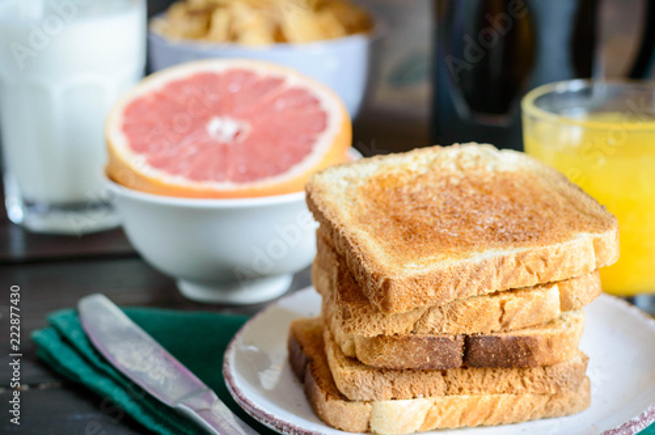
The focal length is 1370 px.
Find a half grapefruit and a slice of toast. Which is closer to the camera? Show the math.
Half grapefruit: pixel (224, 130), depth ≈ 68.1 cm
Slice of toast: pixel (459, 223), depth ≈ 55.1 cm
Comparison: 55.1 < 68.1
Closer: slice of toast
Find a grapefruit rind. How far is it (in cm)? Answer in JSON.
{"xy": [187, 188], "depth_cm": 64.5}
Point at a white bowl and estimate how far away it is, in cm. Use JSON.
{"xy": [220, 240], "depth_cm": 65.0}
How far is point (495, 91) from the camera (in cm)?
75.2
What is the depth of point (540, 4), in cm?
72.6
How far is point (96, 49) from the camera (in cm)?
74.8
